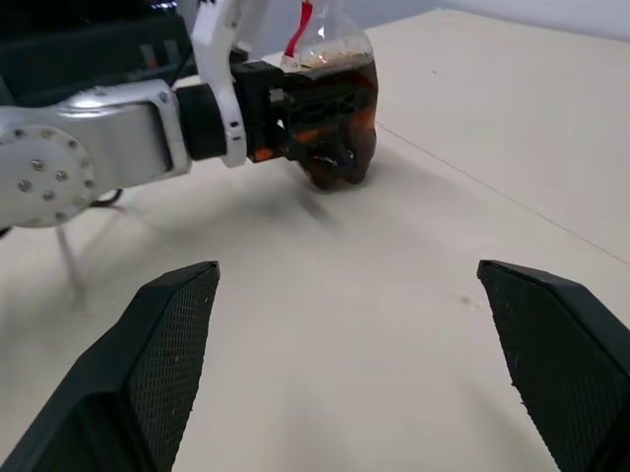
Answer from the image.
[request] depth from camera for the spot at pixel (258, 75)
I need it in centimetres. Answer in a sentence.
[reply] Relative to the camera, the spot at pixel (258, 75) sits at a depth of 25.8 centimetres.
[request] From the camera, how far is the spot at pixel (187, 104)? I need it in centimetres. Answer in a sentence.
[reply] The z-distance from the camera to the spot at pixel (187, 104) is 25.3 centimetres.
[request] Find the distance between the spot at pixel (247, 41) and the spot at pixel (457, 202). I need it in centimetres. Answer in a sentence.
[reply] A string stretched from the spot at pixel (247, 41) to the spot at pixel (457, 202) would measure 20.1 centimetres.
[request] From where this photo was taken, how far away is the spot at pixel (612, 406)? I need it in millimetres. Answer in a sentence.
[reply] The z-distance from the camera to the spot at pixel (612, 406) is 59 millimetres.
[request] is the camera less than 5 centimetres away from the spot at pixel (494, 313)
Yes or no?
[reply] No
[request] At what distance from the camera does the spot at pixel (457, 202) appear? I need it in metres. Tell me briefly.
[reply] The spot at pixel (457, 202) sits 0.319 metres from the camera.
